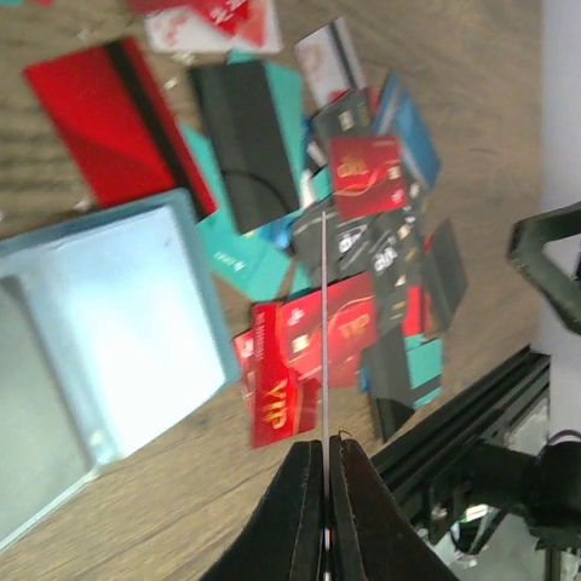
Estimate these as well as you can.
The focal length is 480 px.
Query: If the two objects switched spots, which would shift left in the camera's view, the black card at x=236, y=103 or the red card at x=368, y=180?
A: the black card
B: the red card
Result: B
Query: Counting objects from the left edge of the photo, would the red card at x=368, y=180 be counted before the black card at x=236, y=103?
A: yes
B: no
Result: B
